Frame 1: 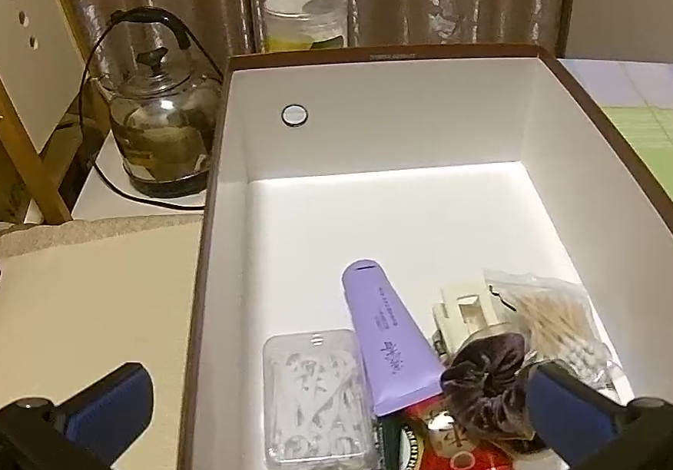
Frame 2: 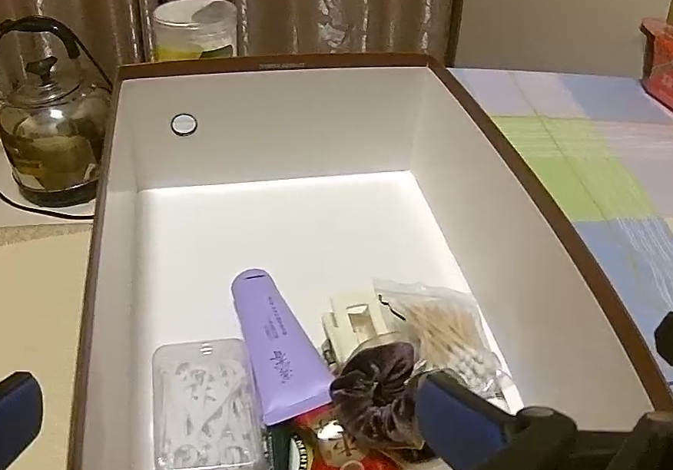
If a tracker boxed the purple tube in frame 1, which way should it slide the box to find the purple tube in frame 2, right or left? left
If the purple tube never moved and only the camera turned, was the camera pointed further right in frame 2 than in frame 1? yes
